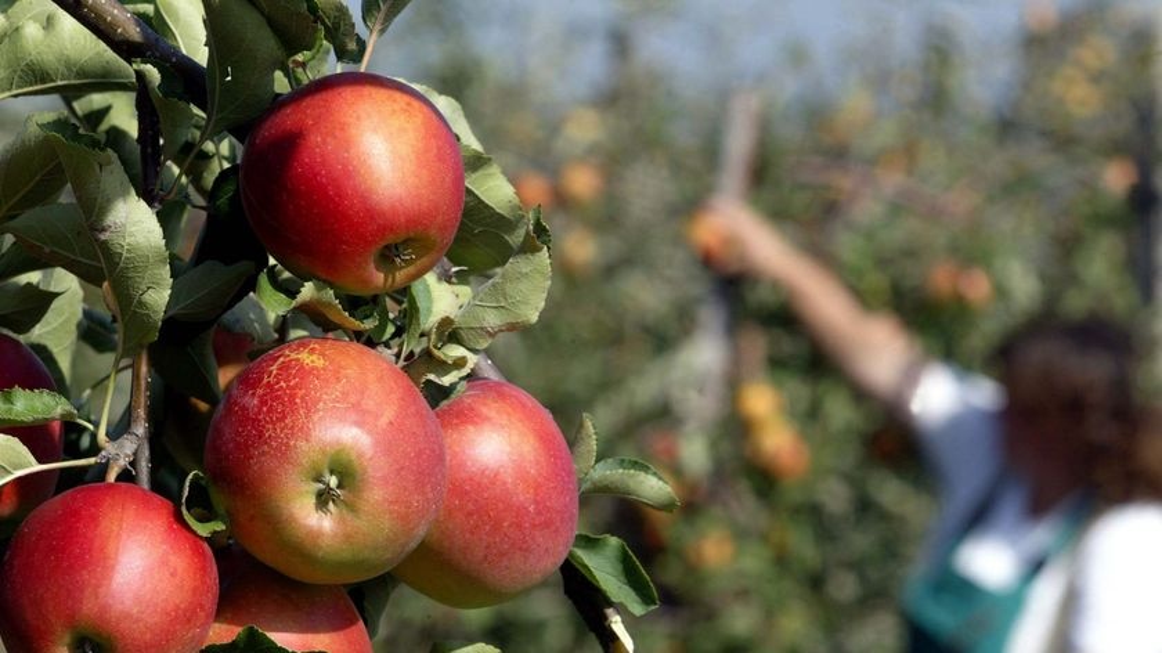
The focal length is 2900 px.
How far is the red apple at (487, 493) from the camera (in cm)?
98.1
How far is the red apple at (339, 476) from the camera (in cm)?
92.3
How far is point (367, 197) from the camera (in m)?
0.946
